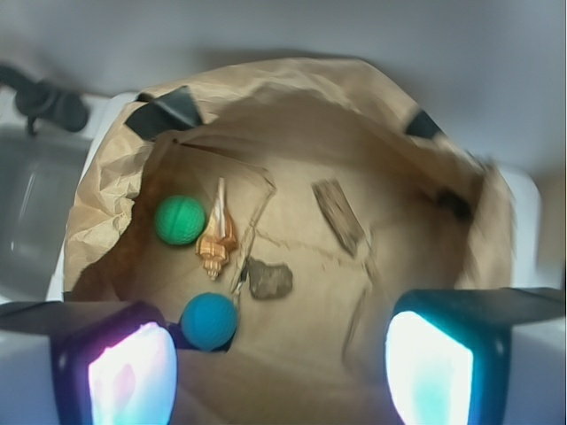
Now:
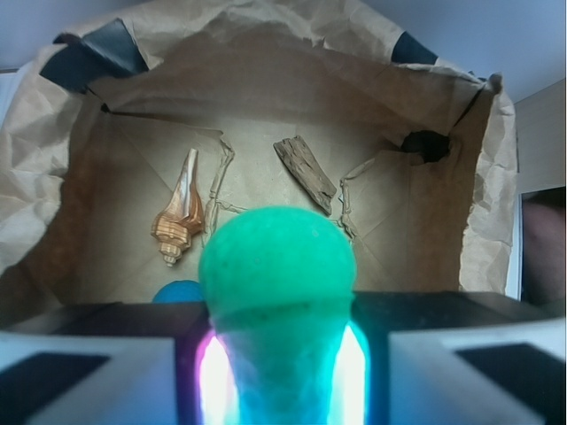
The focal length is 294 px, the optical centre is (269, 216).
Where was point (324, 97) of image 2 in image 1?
[362, 148]
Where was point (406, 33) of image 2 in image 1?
[423, 112]
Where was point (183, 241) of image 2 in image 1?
[223, 257]
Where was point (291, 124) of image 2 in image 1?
[330, 168]
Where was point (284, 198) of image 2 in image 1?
[315, 235]
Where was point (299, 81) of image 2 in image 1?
[338, 133]
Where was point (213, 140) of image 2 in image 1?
[259, 175]
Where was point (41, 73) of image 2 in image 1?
[125, 123]
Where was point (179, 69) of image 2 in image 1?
[236, 117]
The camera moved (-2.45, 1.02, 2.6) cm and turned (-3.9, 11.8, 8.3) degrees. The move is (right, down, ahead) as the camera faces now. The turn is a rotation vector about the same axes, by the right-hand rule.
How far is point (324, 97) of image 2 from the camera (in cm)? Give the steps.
In image 1: (362, 148)
Lens distortion: small
With the camera's turn undone = (362, 148) rotated by (3.9, -11.8, -8.3) degrees = (288, 121)
Parallax in x = 288 - 324 = -36 px
Pixels from centre = 288 - 269 = 19 px
Depth = (focal length · move right - pixels from centre · move ahead) / parallax = (294 · (-2.45) - 19 · 2.6) / (-36) = (-720.3 - 49.4) / (-36) = -769.7 / (-36) = 21.4 cm
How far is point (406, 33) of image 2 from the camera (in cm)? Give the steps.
In image 1: (423, 112)
Lens distortion: too large to triangulate
Depth by eye ≈ 12.5 cm
